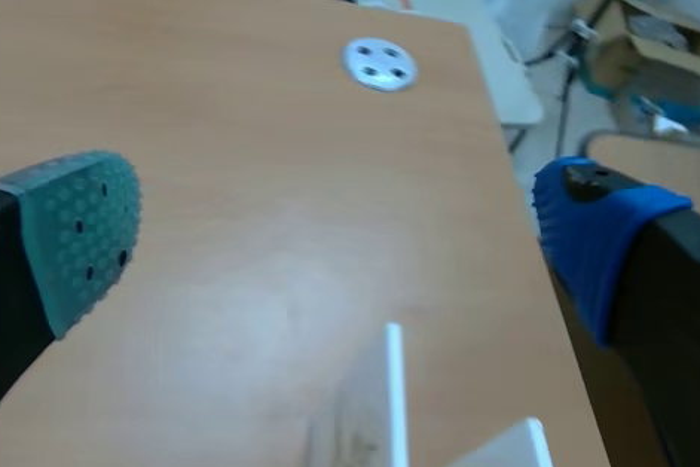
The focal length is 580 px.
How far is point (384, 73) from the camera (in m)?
0.59
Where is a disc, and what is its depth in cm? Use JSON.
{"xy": [378, 63], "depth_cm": 59.4}
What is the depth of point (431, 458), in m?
0.36
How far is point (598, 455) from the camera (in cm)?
39.8
